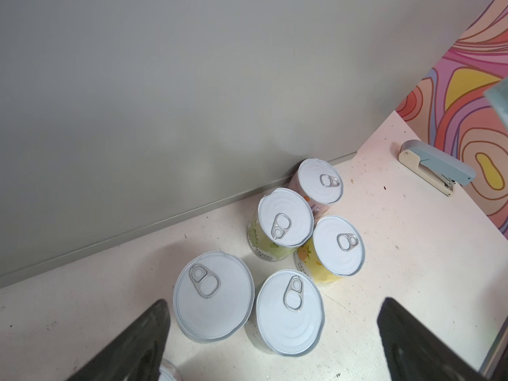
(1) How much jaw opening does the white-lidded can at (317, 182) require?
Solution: ~7.1 cm.
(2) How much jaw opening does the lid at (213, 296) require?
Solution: ~7.4 cm.
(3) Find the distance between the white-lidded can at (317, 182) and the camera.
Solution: ~32.3 cm.
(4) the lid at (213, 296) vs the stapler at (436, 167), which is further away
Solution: The stapler.
